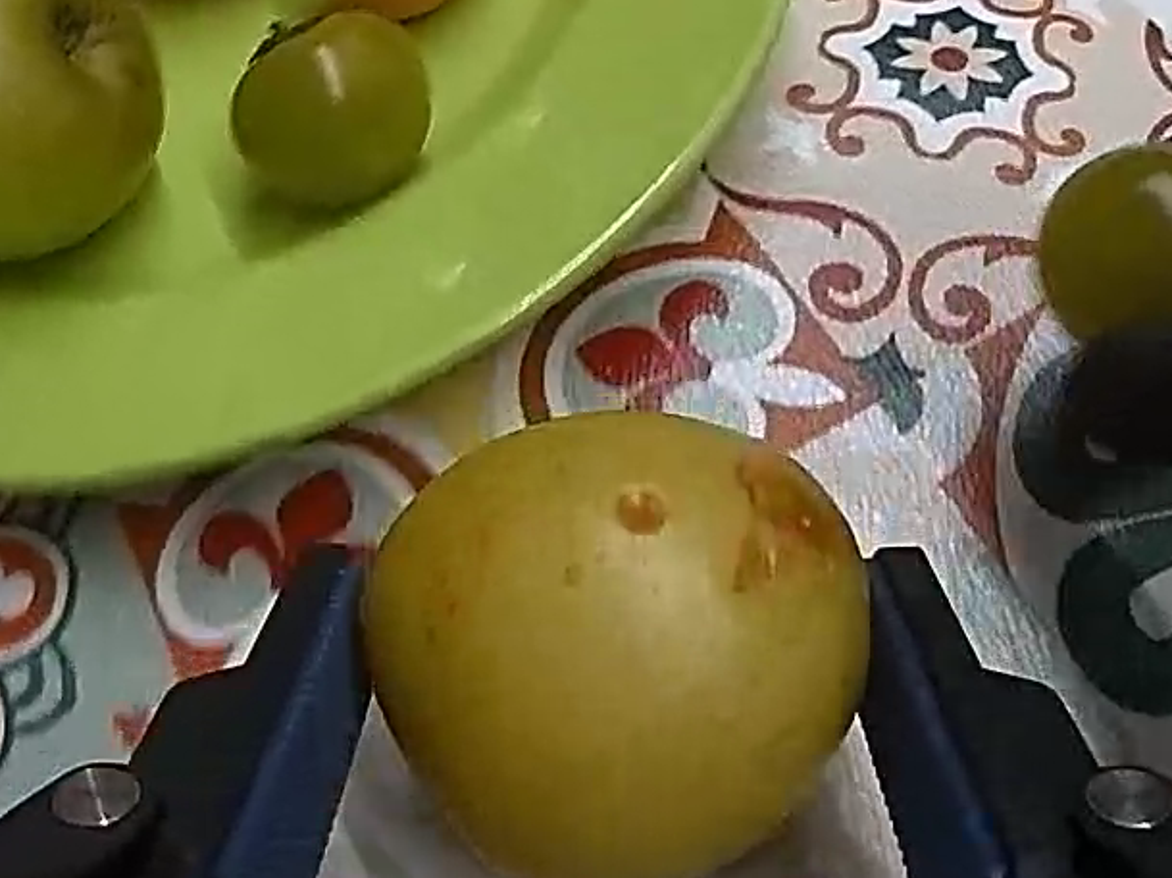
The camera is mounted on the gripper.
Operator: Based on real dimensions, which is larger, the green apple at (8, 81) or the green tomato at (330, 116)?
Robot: the green apple
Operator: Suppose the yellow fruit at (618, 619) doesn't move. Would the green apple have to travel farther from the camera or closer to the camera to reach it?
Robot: closer
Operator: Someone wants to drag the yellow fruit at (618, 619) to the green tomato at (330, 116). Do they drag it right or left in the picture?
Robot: left
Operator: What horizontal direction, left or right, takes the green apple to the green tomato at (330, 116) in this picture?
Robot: right
